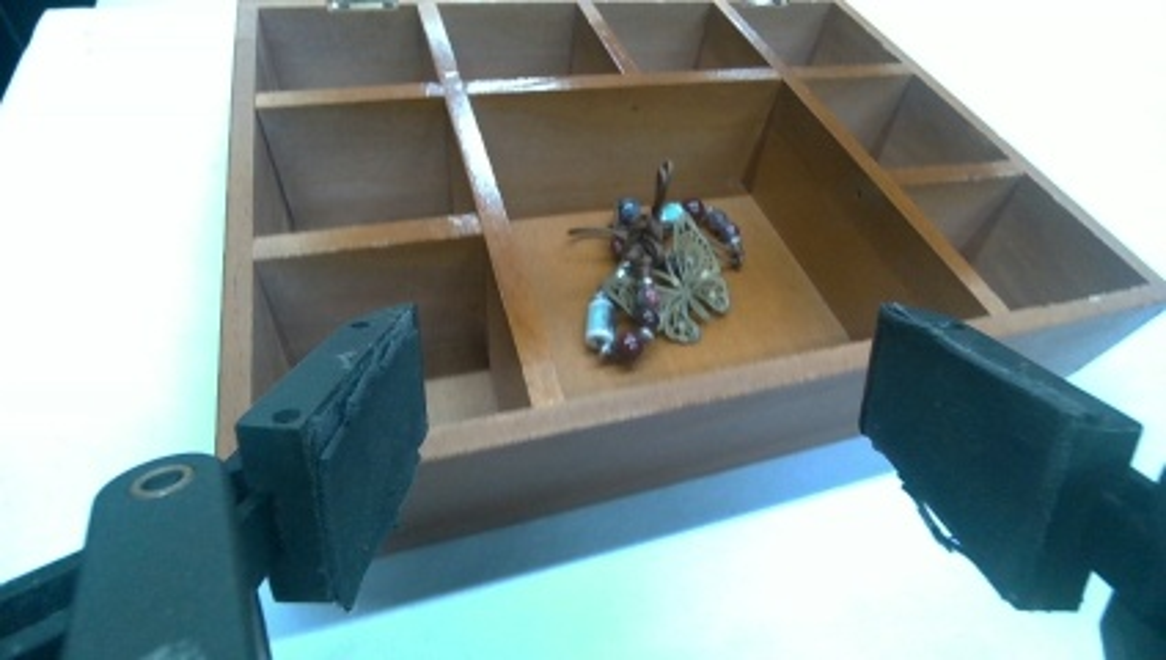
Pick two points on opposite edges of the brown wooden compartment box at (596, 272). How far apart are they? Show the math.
Physical span ≈ 25.9 cm
Opposite edges: (226, 272), (1148, 272)
Span in the image = 1148 − 226 = 922 px
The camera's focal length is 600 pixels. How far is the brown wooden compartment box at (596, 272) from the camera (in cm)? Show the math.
Depth = focal length × physical span ÷ span in the image = 600 × 25.9 ÷ 922 = 16.9 cm
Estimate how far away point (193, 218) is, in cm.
21.6
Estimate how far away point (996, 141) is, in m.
0.22
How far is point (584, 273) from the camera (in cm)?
21.9
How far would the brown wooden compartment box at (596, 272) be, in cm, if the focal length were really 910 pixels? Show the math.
Depth = focal length × physical span ÷ span in the image = 910 × 25.9 ÷ 922 = 25.6 cm
